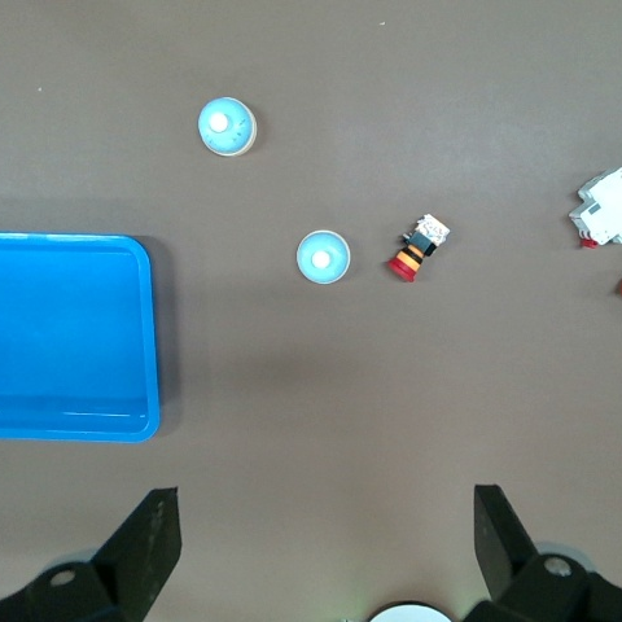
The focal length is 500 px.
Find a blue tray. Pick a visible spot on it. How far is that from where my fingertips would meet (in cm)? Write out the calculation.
Where the fingertips would meet: pixel (326, 495), depth ≈ 16.4 cm
Blue tray: pixel (49, 323), depth ≈ 63.6 cm
Ahead = object depth - fingertip depth = 63.6 - 16.4 = 47.2 cm
Right of the fingertips ≈ -38.5 cm
Down from the fingertips ≈ -4.7 cm
Distance = √(ahead² + right² + down²) = √(47.2² + (-38.5)² + (-4.7)²) = 61.1 cm
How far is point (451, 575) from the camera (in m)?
0.693
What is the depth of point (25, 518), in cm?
70.1
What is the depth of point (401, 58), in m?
0.564
